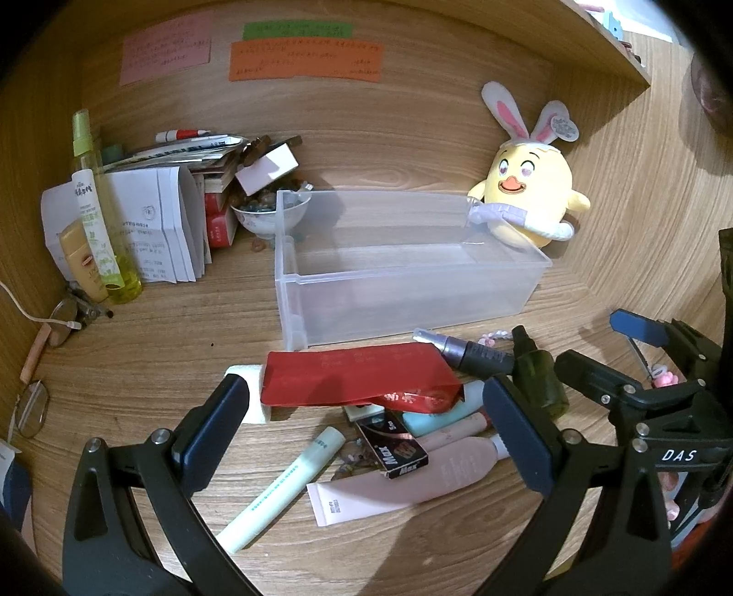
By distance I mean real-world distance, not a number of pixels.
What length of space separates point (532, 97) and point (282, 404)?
1.922ft

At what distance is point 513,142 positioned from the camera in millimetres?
352

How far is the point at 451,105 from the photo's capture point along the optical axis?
1.167 ft

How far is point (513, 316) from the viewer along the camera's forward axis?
0.29m

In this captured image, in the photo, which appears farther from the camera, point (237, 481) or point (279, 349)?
point (279, 349)

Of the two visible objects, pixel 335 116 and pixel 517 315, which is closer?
pixel 517 315

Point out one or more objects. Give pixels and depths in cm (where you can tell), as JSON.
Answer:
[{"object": "pink tube", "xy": [412, 486], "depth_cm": 13.7}, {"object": "clear plastic bin", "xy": [402, 284]}, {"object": "yellow chick plush", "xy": [527, 197], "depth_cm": 33.8}, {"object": "bowl", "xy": [270, 216]}, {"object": "dark green bottle", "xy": [538, 373], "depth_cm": 18.2}, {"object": "black Max box", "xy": [394, 451], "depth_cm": 14.7}]

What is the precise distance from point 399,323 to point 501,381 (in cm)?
14.8

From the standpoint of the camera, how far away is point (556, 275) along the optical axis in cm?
37.1

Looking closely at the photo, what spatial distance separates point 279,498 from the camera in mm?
127

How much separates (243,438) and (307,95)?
39.9 cm

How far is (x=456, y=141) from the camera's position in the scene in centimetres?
39.9

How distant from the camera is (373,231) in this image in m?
0.35

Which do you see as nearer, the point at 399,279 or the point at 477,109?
the point at 399,279

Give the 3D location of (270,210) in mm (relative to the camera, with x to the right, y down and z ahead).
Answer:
(-111, -101, 307)

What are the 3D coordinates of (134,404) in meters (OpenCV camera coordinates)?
(-0.187, 0.087, 0.158)

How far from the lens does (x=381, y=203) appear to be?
1.065 feet

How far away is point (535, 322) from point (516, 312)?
29mm
